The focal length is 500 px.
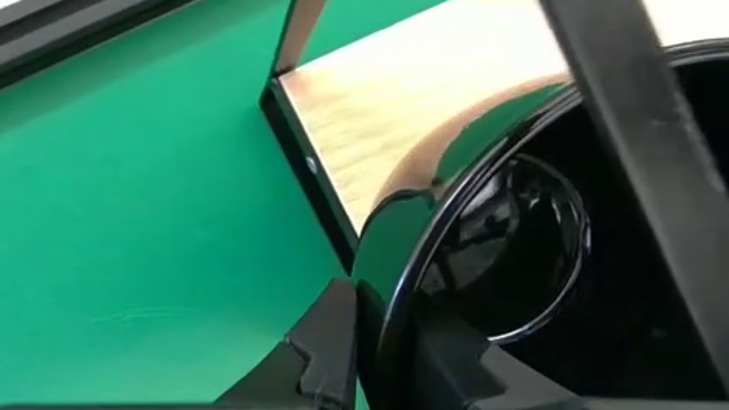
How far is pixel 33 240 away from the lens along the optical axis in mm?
200

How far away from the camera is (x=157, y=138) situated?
0.217 m

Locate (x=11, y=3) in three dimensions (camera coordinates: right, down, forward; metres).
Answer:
(-0.148, -0.085, 0.198)

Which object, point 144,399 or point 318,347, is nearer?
point 318,347

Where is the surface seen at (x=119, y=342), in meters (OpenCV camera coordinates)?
(-0.105, 0.059, 0.205)

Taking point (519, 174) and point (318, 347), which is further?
point (519, 174)

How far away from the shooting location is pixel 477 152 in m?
0.084

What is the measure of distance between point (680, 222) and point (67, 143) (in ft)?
0.730

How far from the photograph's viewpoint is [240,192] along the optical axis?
22.5 centimetres

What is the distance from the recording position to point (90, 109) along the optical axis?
21.1cm

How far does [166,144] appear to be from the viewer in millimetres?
218

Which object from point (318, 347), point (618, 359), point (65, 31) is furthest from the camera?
point (65, 31)

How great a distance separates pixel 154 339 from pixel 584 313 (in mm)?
168

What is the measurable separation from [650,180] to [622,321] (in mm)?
100

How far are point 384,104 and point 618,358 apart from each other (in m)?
0.116

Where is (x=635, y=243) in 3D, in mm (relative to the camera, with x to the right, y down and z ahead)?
(77, 11, 148)

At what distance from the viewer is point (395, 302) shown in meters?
0.080

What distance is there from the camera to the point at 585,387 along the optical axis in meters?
0.142

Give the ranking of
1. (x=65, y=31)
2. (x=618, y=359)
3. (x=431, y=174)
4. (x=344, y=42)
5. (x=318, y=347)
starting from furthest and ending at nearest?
(x=344, y=42), (x=65, y=31), (x=618, y=359), (x=431, y=174), (x=318, y=347)

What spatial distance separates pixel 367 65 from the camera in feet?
0.644

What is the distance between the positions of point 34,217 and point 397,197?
0.174m

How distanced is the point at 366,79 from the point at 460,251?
0.274 feet

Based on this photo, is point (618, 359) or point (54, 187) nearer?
point (618, 359)
